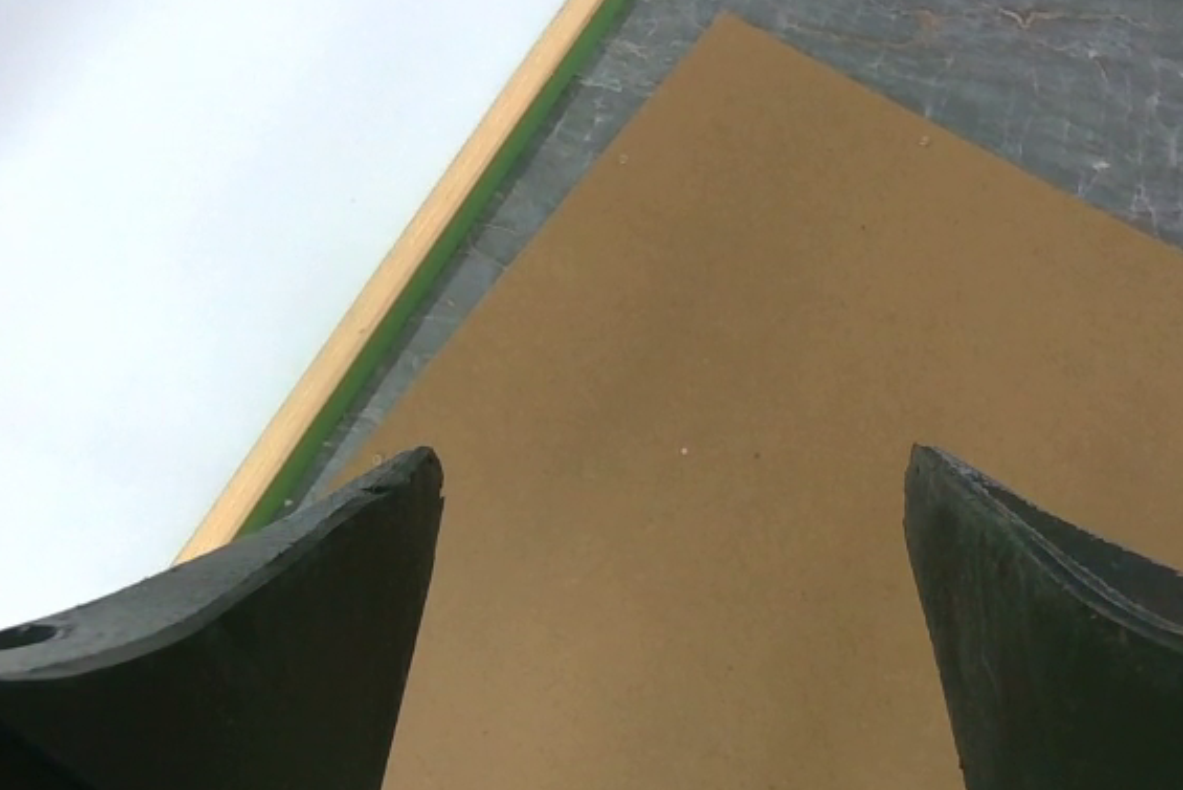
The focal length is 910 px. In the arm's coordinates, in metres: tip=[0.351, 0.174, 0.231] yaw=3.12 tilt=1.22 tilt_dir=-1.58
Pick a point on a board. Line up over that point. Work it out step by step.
Board: pixel (179, 84)
Going straight down, the gripper lands at: (686, 585)
Offset right in the image ≈ -0.243 m
Offset up in the image ≈ 0.236 m
Image right, in the arm's axes = (cos(yaw), sin(yaw)) = (cos(3.12), sin(3.12)) = (-1.000, 0.022)
Image up, in the arm's axes = (-sin(yaw), cos(yaw)) = (-0.022, -1.000)
Move = offset right * image right + offset up * image up = -0.243 * (-1.000, 0.022) + 0.236 * (-0.022, -1.000) = (0.238, -0.241) m
Goal = tip + move = (0.351, 0.174) + (0.238, -0.241) = (0.589, -0.067) m
Distance to move = sqrt(0.238^2 + (-0.241)^2) = 0.339 m
Lined up already (within 0.02 m)? 0.339 >= 0.02, so no
